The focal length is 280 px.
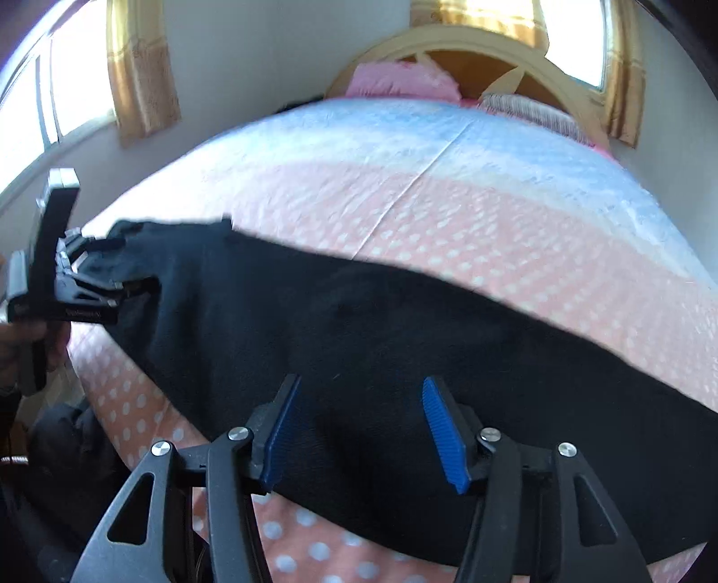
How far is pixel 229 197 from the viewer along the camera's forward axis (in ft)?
1.125

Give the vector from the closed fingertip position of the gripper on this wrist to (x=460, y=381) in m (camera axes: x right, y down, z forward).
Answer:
(0.052, 0.003, 0.009)

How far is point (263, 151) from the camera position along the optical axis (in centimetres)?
49.2

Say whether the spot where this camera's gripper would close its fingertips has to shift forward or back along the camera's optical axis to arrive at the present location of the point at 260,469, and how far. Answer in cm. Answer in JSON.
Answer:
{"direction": "back", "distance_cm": 6.6}

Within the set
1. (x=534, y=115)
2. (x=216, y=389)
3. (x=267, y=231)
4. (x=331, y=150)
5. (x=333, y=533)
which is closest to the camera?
(x=333, y=533)

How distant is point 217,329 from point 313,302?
0.239 ft

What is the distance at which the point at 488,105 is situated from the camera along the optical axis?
1008mm

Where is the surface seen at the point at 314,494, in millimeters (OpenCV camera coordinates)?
(-23, 88, 108)

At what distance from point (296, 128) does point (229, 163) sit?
281 mm

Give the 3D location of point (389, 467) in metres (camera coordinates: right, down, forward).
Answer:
(0.013, 0.075, 0.114)

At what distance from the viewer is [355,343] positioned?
0.160m

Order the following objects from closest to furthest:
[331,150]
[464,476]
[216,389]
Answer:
[464,476], [216,389], [331,150]

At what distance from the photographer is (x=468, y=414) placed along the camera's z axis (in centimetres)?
8.6

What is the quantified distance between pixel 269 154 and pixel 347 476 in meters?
0.547

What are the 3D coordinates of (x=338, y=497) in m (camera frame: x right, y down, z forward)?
(-0.011, 0.089, 0.106)

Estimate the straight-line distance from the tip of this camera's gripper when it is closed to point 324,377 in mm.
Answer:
28

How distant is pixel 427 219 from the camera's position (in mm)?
265

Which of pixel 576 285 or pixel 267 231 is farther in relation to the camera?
pixel 267 231

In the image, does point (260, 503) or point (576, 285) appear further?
point (576, 285)

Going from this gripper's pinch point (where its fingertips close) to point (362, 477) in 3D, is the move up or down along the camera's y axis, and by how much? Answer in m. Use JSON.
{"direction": "down", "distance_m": 0.043}

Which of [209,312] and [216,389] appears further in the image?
[209,312]

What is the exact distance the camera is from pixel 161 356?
0.535ft

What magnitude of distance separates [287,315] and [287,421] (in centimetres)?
9.8

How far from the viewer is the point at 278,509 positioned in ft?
0.346

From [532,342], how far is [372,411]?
0.107m

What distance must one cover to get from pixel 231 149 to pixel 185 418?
664mm

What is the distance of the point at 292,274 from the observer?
204mm
